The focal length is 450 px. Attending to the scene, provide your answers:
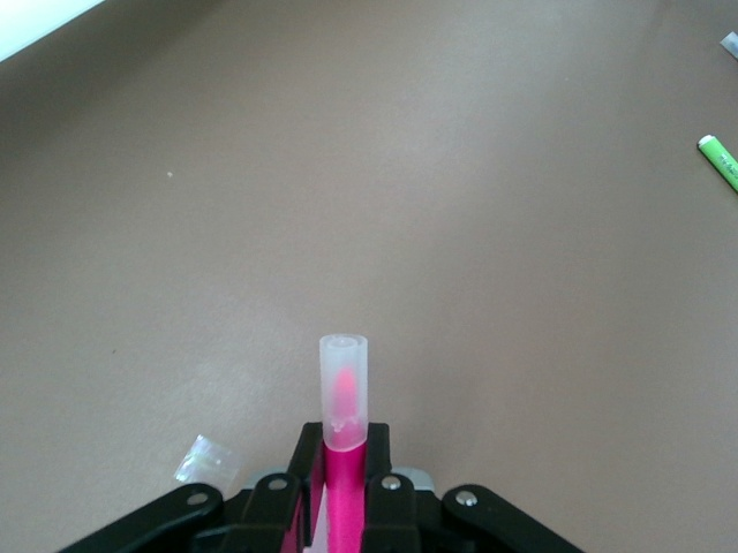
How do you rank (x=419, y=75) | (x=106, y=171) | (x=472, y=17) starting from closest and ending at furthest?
(x=106, y=171) < (x=419, y=75) < (x=472, y=17)

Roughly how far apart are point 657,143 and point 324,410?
45.2 centimetres

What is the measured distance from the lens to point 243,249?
0.972ft

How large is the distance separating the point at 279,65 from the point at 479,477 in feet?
1.12

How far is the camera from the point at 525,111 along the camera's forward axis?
1.340 feet

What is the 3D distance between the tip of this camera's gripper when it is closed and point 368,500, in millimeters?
54

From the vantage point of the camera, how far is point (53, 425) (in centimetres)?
23.5

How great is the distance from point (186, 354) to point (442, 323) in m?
0.17

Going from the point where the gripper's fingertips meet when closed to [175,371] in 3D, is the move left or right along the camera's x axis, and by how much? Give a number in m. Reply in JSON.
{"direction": "left", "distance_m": 0.104}

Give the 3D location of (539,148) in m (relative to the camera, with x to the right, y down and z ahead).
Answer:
(0.148, -0.119, 0.396)

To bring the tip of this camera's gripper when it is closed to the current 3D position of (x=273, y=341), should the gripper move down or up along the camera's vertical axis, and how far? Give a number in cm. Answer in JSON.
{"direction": "up", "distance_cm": 2.5}

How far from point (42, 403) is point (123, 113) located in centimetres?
19.9

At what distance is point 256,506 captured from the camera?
106 mm

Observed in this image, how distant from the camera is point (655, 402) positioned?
32.5cm

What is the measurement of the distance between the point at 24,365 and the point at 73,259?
66 millimetres

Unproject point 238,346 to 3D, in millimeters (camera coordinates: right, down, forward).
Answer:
(-82, 40, 272)

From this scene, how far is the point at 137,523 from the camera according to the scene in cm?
10.0

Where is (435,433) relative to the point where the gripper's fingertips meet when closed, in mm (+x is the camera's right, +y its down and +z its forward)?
(50, 33, 115)

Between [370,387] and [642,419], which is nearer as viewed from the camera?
[370,387]

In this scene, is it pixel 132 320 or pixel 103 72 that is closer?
pixel 132 320

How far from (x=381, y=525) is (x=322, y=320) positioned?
0.20 m

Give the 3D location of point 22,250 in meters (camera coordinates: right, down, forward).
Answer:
(-0.209, -0.018, 0.264)

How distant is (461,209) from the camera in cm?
35.1

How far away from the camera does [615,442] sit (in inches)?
12.04

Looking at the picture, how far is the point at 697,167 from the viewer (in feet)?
1.44

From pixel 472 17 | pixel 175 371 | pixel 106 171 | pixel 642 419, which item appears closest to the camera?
pixel 175 371

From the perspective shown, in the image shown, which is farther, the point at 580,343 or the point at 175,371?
the point at 580,343
